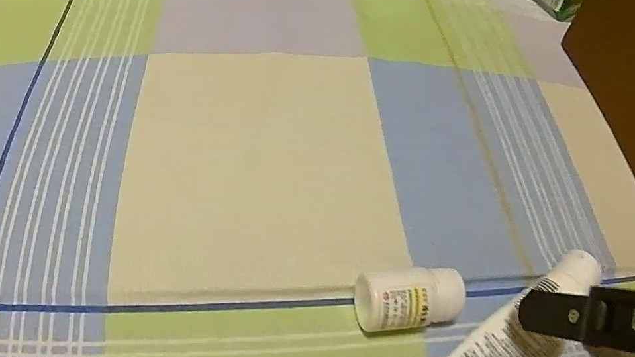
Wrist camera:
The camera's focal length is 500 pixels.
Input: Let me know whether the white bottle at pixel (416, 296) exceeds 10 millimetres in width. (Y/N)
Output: Y
